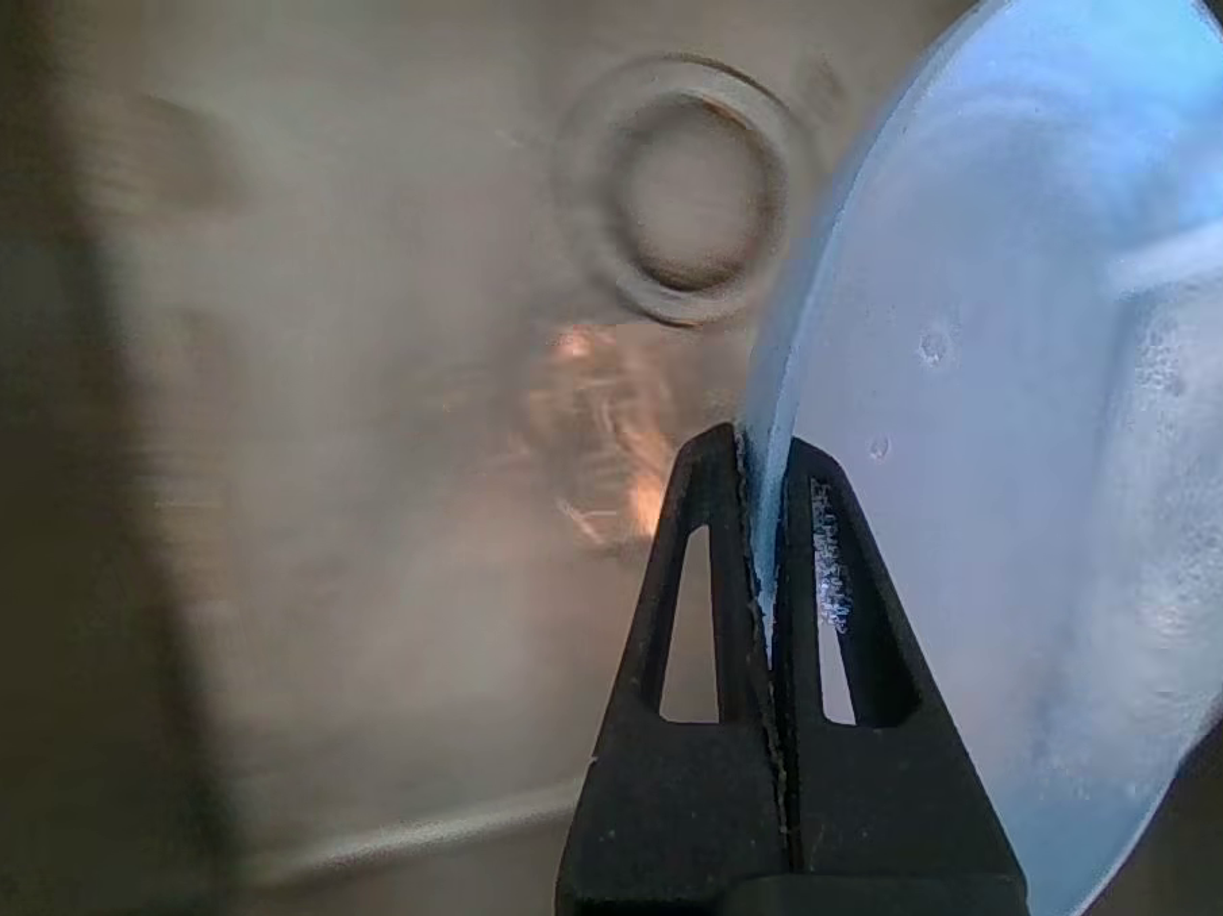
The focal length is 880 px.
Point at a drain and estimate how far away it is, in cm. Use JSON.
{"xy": [687, 170], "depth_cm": 37.4}
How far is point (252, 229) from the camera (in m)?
0.329
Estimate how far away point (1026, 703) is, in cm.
19.7
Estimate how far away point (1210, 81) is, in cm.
17.7
